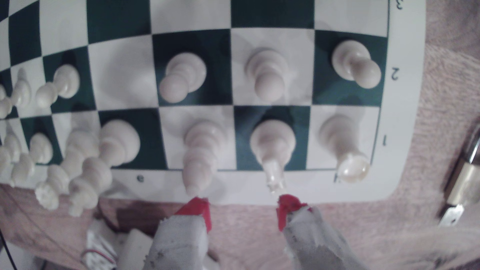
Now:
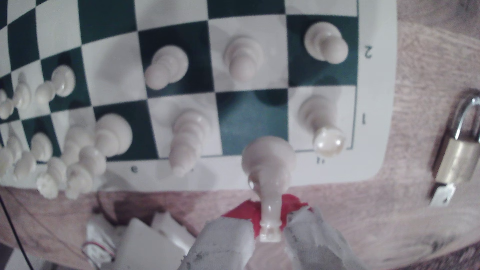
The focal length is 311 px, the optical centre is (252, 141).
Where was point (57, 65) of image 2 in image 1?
[60, 64]
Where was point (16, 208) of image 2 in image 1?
[12, 206]
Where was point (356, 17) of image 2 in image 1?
[386, 38]
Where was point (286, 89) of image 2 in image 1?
[309, 107]
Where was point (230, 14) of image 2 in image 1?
[255, 22]
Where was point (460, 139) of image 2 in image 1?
[473, 163]
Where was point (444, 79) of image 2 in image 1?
[464, 103]
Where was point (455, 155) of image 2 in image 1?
[467, 178]
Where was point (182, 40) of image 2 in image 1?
[201, 47]
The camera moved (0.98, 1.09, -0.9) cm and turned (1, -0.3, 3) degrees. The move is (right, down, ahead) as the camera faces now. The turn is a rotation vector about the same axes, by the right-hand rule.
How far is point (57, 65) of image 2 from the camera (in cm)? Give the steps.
Same point in image 1: (60, 64)
Lens distortion: too large to triangulate
Depth by eye ≈ 14.4 cm
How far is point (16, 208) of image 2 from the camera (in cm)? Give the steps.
Same point in image 1: (12, 206)
Lens distortion: too large to triangulate
Depth by eye ≈ 20.0 cm
